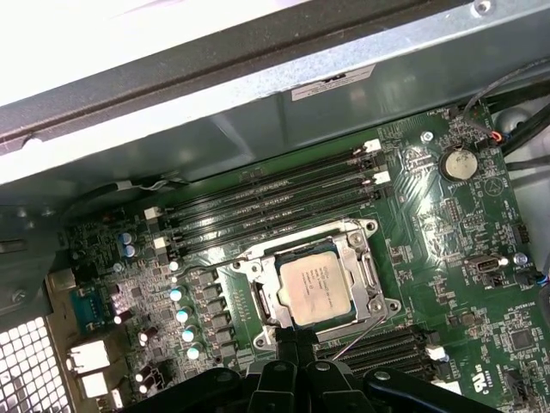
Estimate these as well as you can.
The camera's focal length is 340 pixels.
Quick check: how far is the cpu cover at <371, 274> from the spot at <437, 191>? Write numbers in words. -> Seven centimetres.
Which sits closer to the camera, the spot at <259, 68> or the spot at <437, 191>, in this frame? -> The spot at <259, 68>.
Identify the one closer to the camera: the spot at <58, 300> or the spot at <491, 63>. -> The spot at <491, 63>.
